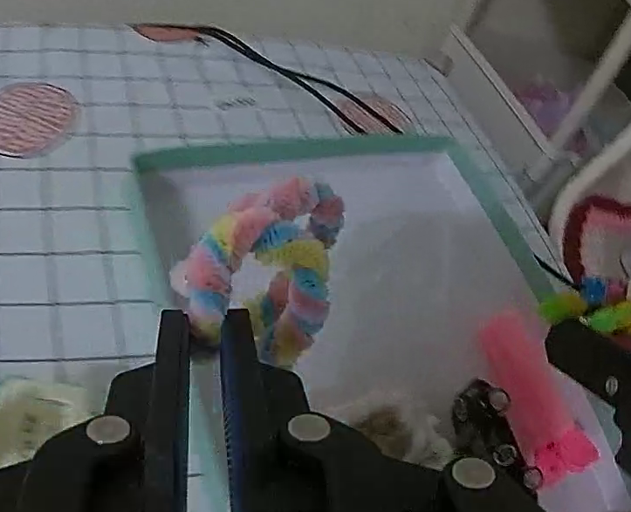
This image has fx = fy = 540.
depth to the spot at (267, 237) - 0.123 m
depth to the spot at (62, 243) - 0.247 m
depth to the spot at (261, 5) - 0.477 m
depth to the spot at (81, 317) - 0.230 m
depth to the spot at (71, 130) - 0.291 m
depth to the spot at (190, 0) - 0.446 m
